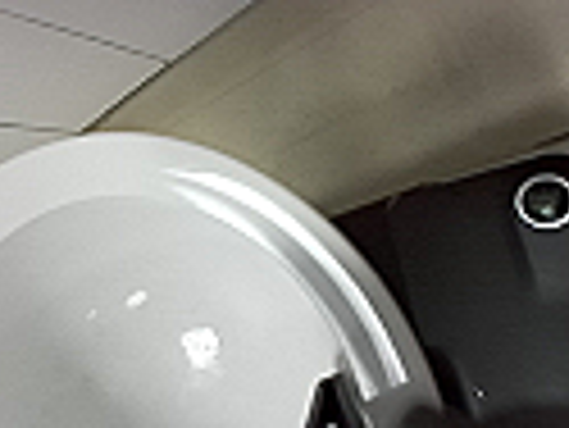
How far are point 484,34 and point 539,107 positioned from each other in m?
0.158

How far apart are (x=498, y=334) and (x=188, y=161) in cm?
40.0

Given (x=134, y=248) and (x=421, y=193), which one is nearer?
(x=134, y=248)

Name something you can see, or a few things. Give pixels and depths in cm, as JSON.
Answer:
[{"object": "white bowl", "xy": [116, 307], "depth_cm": 19.4}]

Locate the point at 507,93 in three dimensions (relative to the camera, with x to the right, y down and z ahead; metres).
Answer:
(0.373, -0.202, 0.670)

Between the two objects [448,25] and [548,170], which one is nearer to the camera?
[548,170]

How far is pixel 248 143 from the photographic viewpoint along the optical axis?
1026 millimetres

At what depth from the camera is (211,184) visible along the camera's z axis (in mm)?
157

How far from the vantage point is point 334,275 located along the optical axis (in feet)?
0.460

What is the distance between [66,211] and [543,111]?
70.6cm

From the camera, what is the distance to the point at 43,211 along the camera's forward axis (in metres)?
0.172

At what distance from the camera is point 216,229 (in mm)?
168

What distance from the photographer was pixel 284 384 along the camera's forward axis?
174mm

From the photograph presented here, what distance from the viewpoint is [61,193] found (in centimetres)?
16.9

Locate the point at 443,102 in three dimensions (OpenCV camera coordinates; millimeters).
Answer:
(290, -203, 734)

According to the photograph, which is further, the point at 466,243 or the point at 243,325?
the point at 466,243

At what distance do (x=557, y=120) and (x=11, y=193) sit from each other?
0.721 meters

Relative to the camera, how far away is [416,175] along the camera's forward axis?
769mm
